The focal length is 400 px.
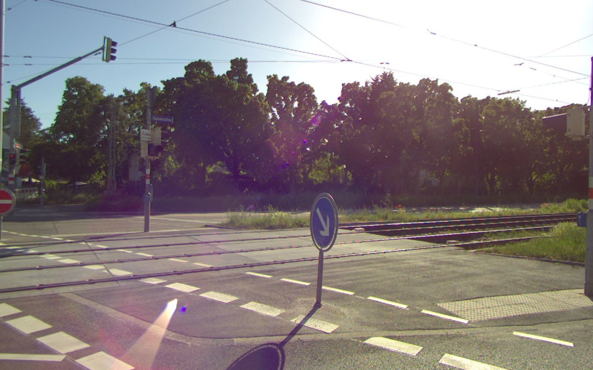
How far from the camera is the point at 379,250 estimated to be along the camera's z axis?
886 cm

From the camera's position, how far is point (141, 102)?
4312cm

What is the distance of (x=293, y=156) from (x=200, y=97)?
2003 cm

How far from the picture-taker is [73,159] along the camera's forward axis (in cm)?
3217

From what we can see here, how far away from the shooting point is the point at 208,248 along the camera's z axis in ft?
28.1

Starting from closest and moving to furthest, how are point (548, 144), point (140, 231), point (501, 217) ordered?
point (140, 231)
point (501, 217)
point (548, 144)

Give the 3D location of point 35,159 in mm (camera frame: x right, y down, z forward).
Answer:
(-21118, -1952, 31261)

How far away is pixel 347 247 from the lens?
9184mm

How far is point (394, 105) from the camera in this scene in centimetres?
4237

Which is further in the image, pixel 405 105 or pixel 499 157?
pixel 499 157

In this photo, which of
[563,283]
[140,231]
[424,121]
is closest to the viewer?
[563,283]

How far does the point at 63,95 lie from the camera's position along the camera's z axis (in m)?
63.9

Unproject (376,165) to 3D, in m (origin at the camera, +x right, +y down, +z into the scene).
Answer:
(11.78, -2.81, 61.17)

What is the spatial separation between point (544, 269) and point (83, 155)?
35.0 meters

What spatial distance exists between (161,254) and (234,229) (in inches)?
182

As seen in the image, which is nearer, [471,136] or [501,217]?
[501,217]

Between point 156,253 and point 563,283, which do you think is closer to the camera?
point 563,283

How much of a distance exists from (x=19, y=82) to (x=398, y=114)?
3384cm

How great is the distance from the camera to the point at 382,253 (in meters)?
8.50

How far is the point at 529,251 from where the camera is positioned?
8865 mm

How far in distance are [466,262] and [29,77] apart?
18.9m

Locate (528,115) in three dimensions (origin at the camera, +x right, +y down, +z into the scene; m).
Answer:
(27.58, -8.02, 50.32)

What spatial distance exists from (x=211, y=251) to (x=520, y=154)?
48967 millimetres
